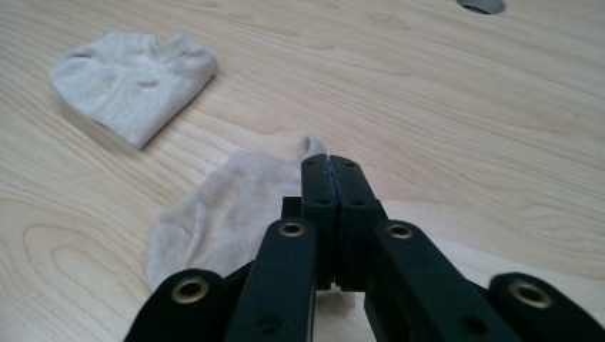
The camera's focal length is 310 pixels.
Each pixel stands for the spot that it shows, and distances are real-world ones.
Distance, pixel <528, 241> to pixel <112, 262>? 21.2 centimeters
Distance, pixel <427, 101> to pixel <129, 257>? 20.8 centimeters
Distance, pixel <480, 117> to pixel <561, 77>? 9.4 centimeters
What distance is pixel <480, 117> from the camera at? 21.4 centimeters
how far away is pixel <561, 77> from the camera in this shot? 24.3 centimeters
